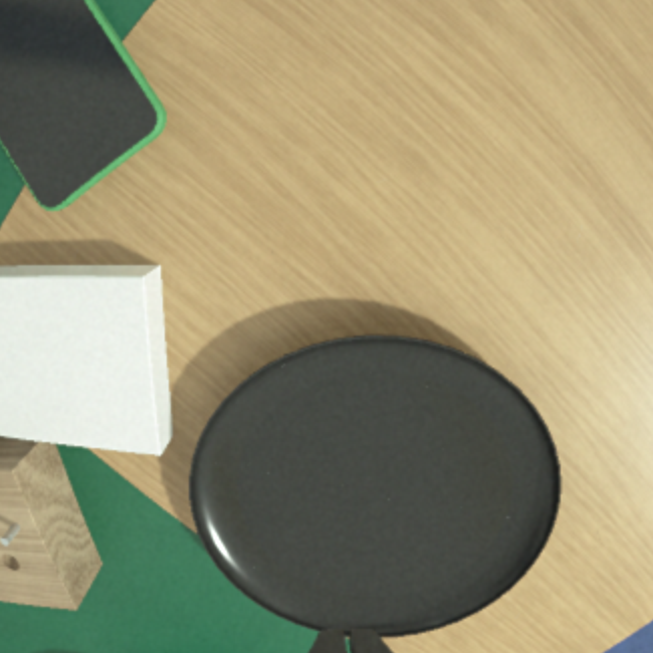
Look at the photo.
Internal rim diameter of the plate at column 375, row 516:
182 mm
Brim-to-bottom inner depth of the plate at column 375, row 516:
14 mm
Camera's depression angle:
71°
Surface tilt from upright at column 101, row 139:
90°
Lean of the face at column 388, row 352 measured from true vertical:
66°
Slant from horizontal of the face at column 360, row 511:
0°
